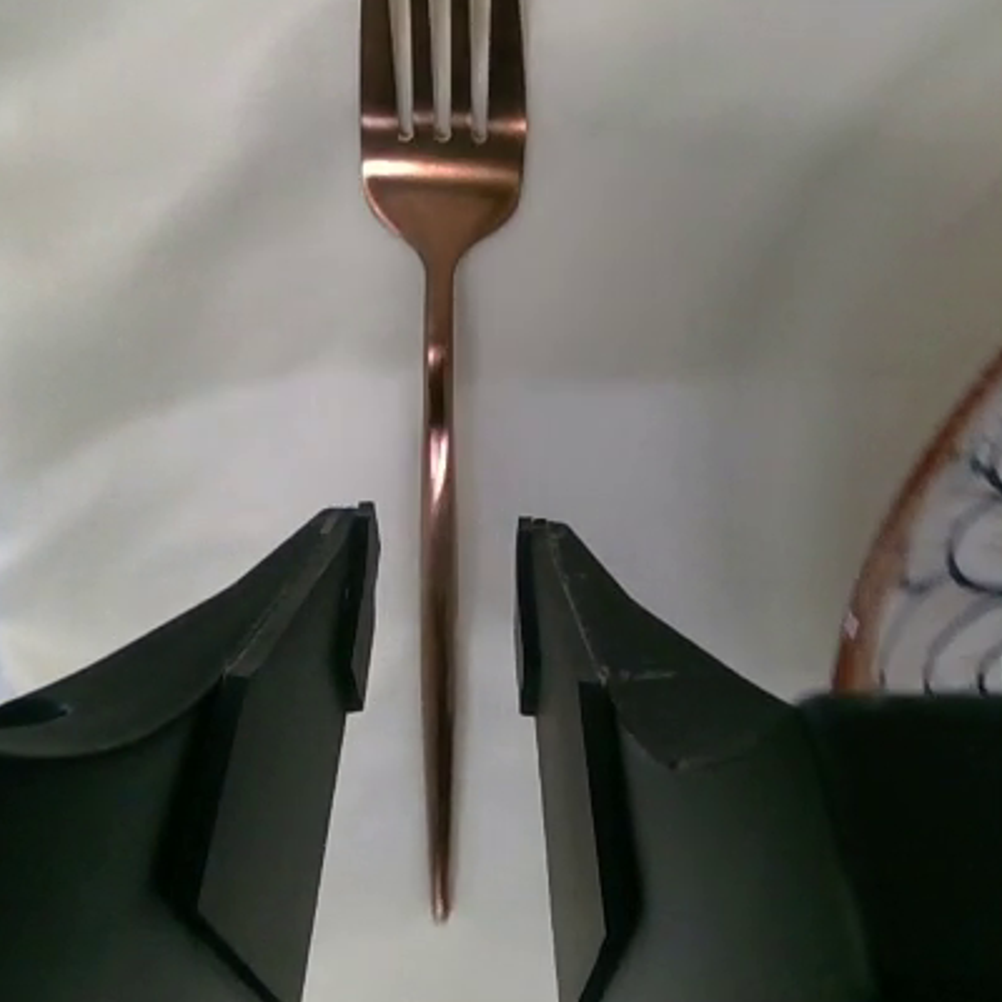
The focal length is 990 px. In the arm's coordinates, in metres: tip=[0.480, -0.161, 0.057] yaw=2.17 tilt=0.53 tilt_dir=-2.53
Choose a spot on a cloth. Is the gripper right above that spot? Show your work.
Cloth: pixel (810, 31)
Where the gripper would land: (448, 461)
Gap right in the picture ≈ 0.055 m
Gap up in the picture ≈ 0.072 m
Picture right, in the arm's axes = (cos(yaw), sin(yaw)) = (cos(2.17), sin(2.17)) = (-0.564, 0.826)
Picture up, in the arm's axes = (-sin(yaw), cos(yaw)) = (-0.826, -0.564)
Move = gap right × picture right + gap up × picture up = 0.055 × (-0.564, 0.826) + 0.072 × (-0.826, -0.564) = (-0.090, 0.005) m
Target = tip + move = (0.480, -0.161) + (-0.090, 0.005) = (0.390, -0.156) m
Length of the move = √((-0.090)² + 0.005²) = 0.090 m
Lined up (within 0.02 m)? 0.090 ≥ 0.02, so no
